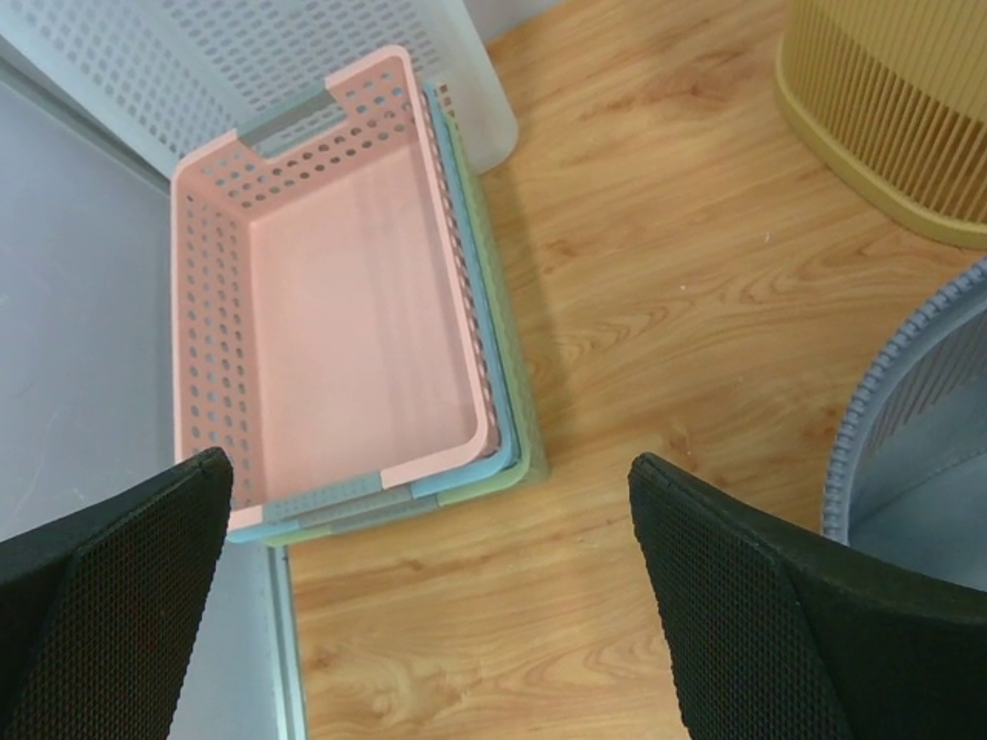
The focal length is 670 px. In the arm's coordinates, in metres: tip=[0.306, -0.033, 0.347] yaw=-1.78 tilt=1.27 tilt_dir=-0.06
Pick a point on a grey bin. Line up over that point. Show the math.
Grey bin: pixel (949, 492)
Where the gripper would land: (655, 576)
Offset right in the picture ≈ 0.166 m
Offset up in the picture ≈ 0.042 m
Picture right, in the arm's axes = (cos(yaw), sin(yaw)) = (cos(-1.78), sin(-1.78)) = (-0.208, -0.978)
Picture up, in the arm's axes = (-sin(yaw), cos(yaw)) = (0.978, -0.208)
Move = offset right · picture right + offset up · picture up = 0.166 · (-0.208, -0.978) + 0.042 · (0.978, -0.208) = (0.007, -0.171) m
New position = tip + move = (0.306, -0.033) + (0.007, -0.171) = (0.313, -0.204) m
Length of the move = √(0.007² + (-0.171)²) = 0.171 m
Lined up already (within 0.02 m)? 0.171 ≥ 0.02, so no
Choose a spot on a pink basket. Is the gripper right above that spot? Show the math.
Pink basket: pixel (330, 378)
Where the gripper would land: (655, 576)
Offset right in the picture ≈ -0.207 m
Offset up in the picture ≈ 0.138 m
Picture right, in the arm's axes = (cos(yaw), sin(yaw)) = (cos(-1.78), sin(-1.78)) = (-0.208, -0.978)
Picture up, in the arm's axes = (-sin(yaw), cos(yaw)) = (0.978, -0.208)
Move = offset right · picture right + offset up · picture up = -0.207 · (-0.208, -0.978) + 0.138 · (0.978, -0.208) = (0.178, 0.174) m
New position = tip + move = (0.306, -0.033) + (0.178, 0.174) = (0.484, 0.141) m
Length of the move = √(0.178² + 0.174²) = 0.249 m
Lined up (within 0.02 m)? 0.249 ≥ 0.02, so no
